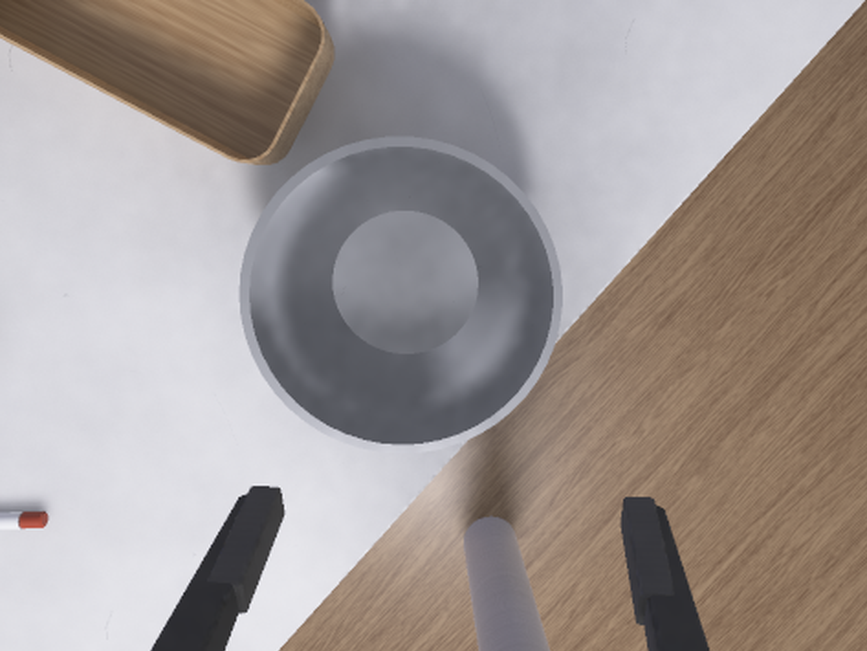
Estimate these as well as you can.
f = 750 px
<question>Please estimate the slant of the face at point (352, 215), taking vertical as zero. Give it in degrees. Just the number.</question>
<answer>50</answer>
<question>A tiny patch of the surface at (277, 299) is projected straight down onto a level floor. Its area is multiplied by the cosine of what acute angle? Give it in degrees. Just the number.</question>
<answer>66</answer>
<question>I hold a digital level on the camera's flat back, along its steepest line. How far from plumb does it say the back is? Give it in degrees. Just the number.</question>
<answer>79</answer>
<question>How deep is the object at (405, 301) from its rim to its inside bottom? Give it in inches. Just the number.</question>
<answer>2.6</answer>
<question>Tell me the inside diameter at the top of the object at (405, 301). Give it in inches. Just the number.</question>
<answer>5.6</answer>
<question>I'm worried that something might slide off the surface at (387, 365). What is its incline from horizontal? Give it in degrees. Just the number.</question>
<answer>40</answer>
